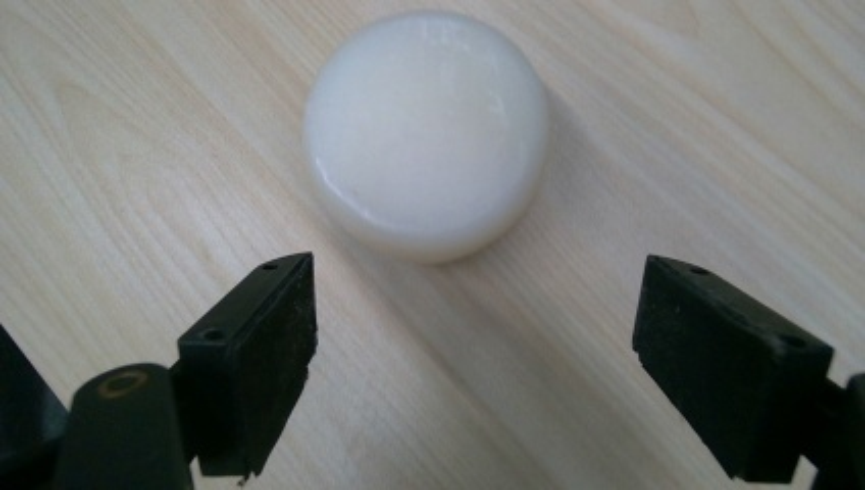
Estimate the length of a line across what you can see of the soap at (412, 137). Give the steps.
Actual size ≈ 6.1 cm
Edges: (304, 137), (547, 137)
Size in pixels = 547 − 304 = 243 px
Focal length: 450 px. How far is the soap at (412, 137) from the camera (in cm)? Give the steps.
Depth = focal length × actual size / size in pixels = 450 × 6.1 / 243 = 11.3 cm
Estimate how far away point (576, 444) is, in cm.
13.4
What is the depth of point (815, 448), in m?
0.061
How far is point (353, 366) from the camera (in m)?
0.142
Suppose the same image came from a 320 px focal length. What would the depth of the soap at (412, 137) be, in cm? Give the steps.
Depth = focal length × actual size / size in pixels = 320 × 6.1 / 243 = 8.0 cm
